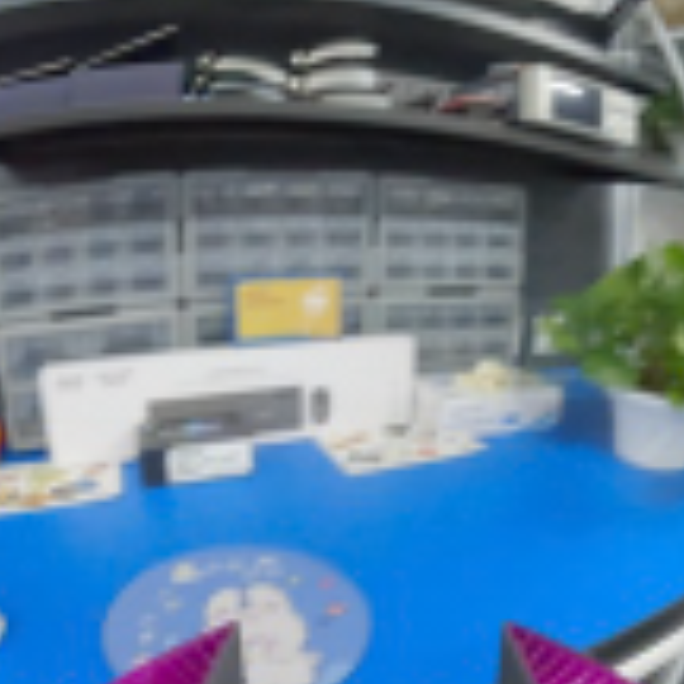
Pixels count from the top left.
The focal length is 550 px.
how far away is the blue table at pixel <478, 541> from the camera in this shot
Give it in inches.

20.2

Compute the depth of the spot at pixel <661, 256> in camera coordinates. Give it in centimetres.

70.1

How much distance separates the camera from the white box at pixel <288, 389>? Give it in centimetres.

76.5

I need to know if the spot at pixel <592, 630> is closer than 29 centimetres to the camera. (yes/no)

no

